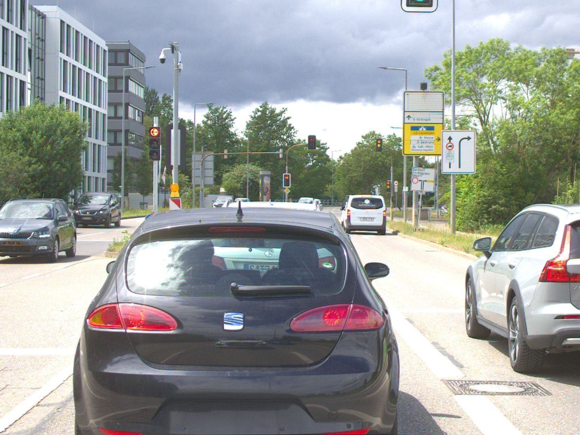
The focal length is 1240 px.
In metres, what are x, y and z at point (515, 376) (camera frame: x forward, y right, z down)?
(10.59, 1.92, 1.35)

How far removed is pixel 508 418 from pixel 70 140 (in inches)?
2112

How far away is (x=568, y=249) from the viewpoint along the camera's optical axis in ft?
33.5

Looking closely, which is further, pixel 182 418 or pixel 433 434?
pixel 433 434

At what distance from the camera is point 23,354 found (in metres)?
11.9

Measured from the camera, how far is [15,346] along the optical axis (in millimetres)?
12538

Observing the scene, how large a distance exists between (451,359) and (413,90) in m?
55.9

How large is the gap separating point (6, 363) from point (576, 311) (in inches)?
200

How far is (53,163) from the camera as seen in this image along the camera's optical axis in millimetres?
59454

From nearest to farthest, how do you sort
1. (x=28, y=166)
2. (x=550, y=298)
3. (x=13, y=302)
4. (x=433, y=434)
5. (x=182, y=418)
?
(x=182, y=418)
(x=433, y=434)
(x=550, y=298)
(x=13, y=302)
(x=28, y=166)

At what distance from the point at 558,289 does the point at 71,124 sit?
5334cm

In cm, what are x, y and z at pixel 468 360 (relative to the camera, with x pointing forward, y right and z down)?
(1184, 170, 136)

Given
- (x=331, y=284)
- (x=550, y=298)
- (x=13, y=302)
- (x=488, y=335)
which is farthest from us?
(x=13, y=302)

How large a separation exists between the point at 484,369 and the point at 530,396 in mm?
1334

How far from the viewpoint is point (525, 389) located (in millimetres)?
10133

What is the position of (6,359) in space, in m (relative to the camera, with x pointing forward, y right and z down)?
(11.62, -2.65, 1.31)

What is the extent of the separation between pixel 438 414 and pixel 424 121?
5915 centimetres

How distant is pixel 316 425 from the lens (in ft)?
19.7

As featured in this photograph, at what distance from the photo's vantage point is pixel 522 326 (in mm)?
10970

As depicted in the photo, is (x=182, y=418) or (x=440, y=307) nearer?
(x=182, y=418)

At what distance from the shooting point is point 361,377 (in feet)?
20.4

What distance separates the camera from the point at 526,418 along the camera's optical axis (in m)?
8.73
